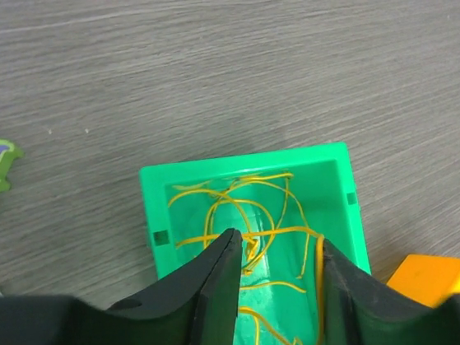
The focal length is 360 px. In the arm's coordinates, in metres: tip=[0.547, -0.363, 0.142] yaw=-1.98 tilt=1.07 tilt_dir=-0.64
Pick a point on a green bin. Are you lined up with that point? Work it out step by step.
Green bin: pixel (243, 162)
Where the gripper would land, going straight down: (212, 246)
Gap right in the picture ≈ -0.003 m
Gap up in the picture ≈ 0.044 m
Picture right, in the arm's axes = (cos(yaw), sin(yaw)) = (cos(-1.98), sin(-1.98)) = (-0.398, -0.917)
Picture up, in the arm's axes = (-sin(yaw), cos(yaw)) = (0.917, -0.398)
Move = gap right × picture right + gap up × picture up = -0.003 × (-0.398, -0.917) + 0.044 × (0.917, -0.398) = (0.042, -0.015) m
Target = tip + move = (0.547, -0.363) + (0.042, -0.015) = (0.589, -0.378) m
Distance to move = √(0.042² + (-0.015)²) = 0.045 m
Lined up (within 0.02 m)? 0.045 ≥ 0.02, so no
